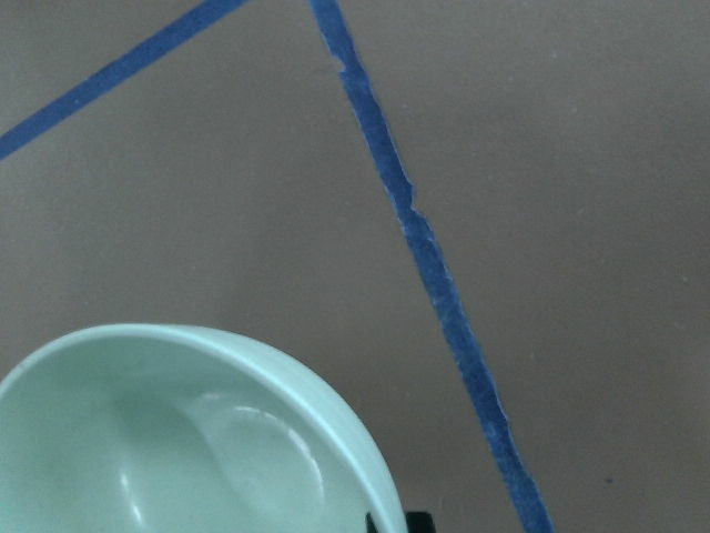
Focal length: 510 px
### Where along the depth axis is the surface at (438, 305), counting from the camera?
about 181 mm

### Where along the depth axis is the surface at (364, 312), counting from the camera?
about 189 mm

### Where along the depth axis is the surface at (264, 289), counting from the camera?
about 201 mm

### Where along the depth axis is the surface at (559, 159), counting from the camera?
about 168 mm

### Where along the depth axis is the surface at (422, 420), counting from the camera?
about 185 mm

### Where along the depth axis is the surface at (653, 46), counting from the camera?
about 159 mm

